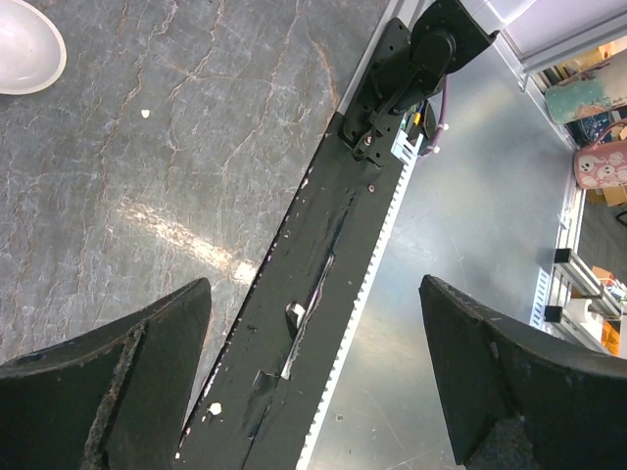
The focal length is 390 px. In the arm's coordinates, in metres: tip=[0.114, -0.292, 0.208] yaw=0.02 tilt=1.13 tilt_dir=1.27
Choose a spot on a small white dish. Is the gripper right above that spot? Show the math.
Small white dish: at (33, 54)
Going straight down, the gripper lands at: (181, 289)
Error right in the image ≈ -0.112 m
Error up in the image ≈ 0.156 m
Image right, in the arm's axes = (cos(yaw), sin(yaw)) = (cos(0.02), sin(0.02)) = (1.000, 0.020)
Image up, in the arm's axes = (-sin(yaw), cos(yaw)) = (-0.020, 1.000)
Move = error right × image right + error up × image up = -0.112 × (1.000, 0.020) + 0.156 × (-0.020, 1.000) = (-0.115, 0.154) m
Goal = tip + move = (0.114, -0.292) + (-0.115, 0.154) = (-0.001, -0.138) m
Length of the move = √((-0.115)² + 0.154²) = 0.192 m
Lined up (within 0.02 m)? 0.192 ≥ 0.02, so no
